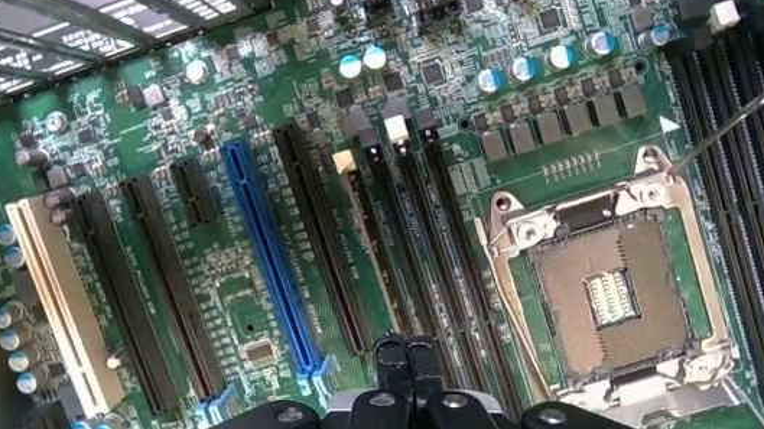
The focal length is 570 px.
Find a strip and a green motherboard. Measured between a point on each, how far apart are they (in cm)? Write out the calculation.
Strip: at (175, 288), depth ~ 21.7 cm
Green motherboard: at (213, 101), depth ~ 21.3 cm
Offset in the image plane ~ 7.2 cm
Depth offset = 21.7 - 21.3 = 0.4 cm
Distance = sqrt(offset in the image plane**2 + depth offset**2) = sqrt(7.2**2 + 0.4**2) = 7.2 cm
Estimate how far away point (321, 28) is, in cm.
20.8
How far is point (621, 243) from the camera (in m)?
0.209
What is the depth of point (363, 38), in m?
0.208
